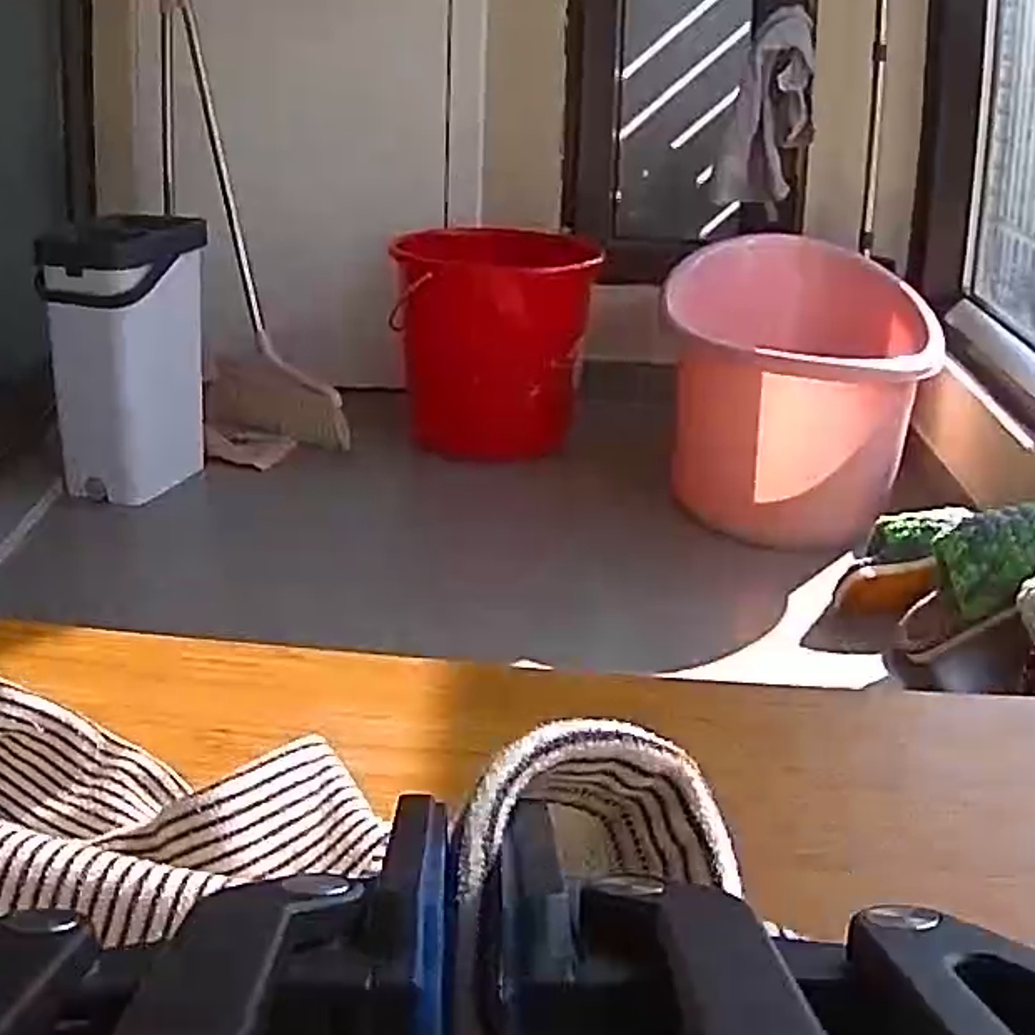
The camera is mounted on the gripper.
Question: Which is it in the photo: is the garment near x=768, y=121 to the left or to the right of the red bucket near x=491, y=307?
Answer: right

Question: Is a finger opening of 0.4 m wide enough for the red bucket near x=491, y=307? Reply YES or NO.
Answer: YES

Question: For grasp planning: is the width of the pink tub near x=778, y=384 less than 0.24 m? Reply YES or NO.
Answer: NO

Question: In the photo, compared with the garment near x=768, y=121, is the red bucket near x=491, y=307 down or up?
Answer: down

